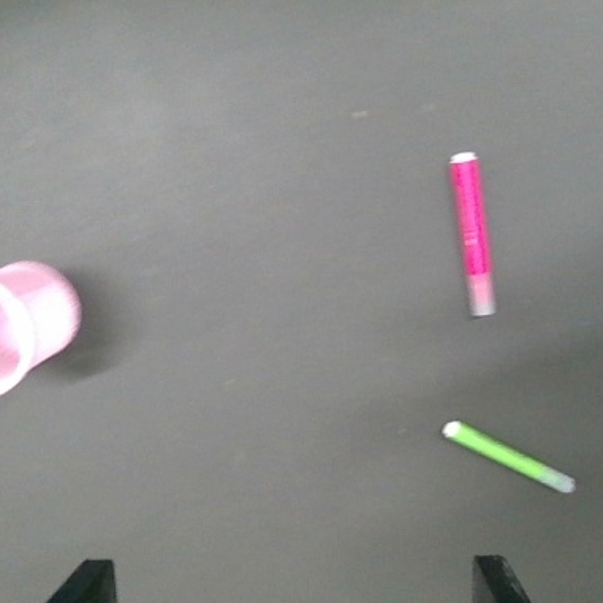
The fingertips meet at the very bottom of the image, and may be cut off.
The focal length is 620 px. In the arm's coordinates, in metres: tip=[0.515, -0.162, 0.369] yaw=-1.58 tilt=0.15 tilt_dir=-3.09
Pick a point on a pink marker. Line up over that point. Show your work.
Pink marker: at (466, 178)
Going straight down, the gripper lands at: (318, 333)
Gap right in the picture: about 0.122 m
Gap up in the picture: about 0.126 m
Picture right, in the arm's axes = (cos(yaw), sin(yaw)) = (cos(-1.58), sin(-1.58)) = (-0.009, -1.000)
Picture up, in the arm's axes = (-sin(yaw), cos(yaw)) = (1.000, -0.009)
Move = gap right * picture right + gap up * picture up = 0.122 * (-0.009, -1.000) + 0.126 * (1.000, -0.009) = (0.125, -0.123) m
New position = tip + move = (0.515, -0.162) + (0.125, -0.123) = (0.640, -0.285) m
Distance to move = sqrt(0.125^2 + (-0.123)^2) = 0.175 m
Lined up before moving (within 0.02 m)? 0.175 >= 0.02, so no
